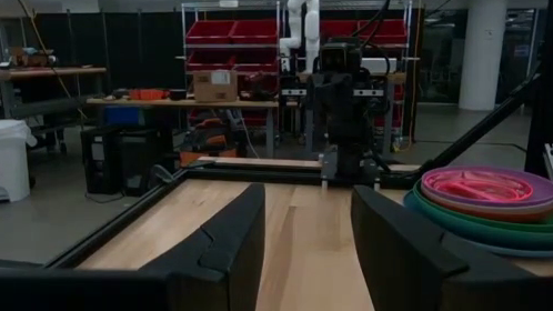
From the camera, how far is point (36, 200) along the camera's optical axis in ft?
10.734

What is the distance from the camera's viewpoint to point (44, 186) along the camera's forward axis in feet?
11.986

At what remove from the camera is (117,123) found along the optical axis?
3.631 m

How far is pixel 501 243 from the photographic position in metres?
0.483

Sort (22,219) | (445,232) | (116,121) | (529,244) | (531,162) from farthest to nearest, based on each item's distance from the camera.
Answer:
1. (116,121)
2. (22,219)
3. (531,162)
4. (529,244)
5. (445,232)

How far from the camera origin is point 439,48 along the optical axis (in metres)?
5.262

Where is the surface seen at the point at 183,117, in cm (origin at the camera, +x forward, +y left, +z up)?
(374.6, 96.3, 40.2)

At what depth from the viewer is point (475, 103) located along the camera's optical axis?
5.349m

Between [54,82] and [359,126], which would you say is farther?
[54,82]

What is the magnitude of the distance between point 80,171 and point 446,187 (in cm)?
430.4

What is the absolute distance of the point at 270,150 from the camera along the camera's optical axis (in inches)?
142.28

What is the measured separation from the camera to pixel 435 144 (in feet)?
13.759

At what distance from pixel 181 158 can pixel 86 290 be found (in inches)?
127.34

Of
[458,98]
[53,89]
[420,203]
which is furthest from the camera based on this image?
[458,98]

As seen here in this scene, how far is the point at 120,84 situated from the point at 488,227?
14.677 feet

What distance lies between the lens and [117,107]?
3618 millimetres

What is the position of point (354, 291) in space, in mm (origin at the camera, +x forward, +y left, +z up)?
(429, -93, -161)

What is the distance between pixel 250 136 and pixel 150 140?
1037 millimetres

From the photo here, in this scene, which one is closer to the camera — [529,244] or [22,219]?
[529,244]

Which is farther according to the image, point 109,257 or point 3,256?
point 3,256

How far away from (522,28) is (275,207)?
19.961ft

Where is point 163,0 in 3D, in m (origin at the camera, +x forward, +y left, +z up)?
(5.424, 1.724, 2.373)

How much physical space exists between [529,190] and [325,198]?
13.26 inches
